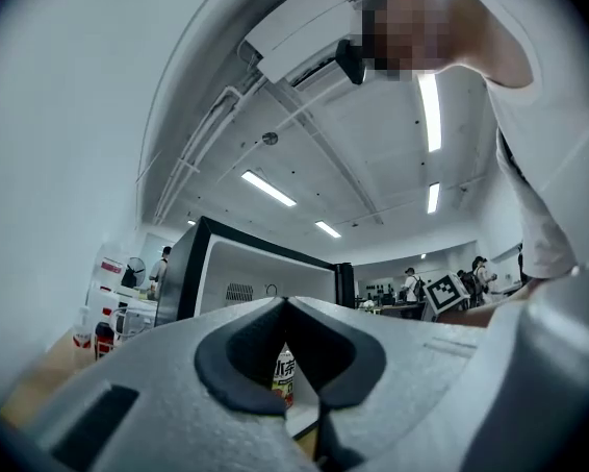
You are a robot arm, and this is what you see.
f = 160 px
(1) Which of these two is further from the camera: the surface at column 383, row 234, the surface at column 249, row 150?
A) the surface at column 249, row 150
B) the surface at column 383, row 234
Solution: B) the surface at column 383, row 234
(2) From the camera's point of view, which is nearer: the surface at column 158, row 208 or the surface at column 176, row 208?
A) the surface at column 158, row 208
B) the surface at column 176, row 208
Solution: A) the surface at column 158, row 208
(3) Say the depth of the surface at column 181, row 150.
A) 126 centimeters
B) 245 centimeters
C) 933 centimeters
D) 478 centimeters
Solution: B) 245 centimeters
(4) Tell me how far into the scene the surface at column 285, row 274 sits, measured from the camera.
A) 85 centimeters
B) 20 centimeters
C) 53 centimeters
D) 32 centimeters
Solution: C) 53 centimeters
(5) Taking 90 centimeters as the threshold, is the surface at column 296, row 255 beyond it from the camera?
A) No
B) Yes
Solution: A) No
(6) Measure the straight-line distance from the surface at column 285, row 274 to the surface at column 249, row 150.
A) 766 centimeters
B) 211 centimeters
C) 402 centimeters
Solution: B) 211 centimeters
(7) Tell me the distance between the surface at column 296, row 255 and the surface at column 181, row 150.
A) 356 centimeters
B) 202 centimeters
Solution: A) 356 centimeters
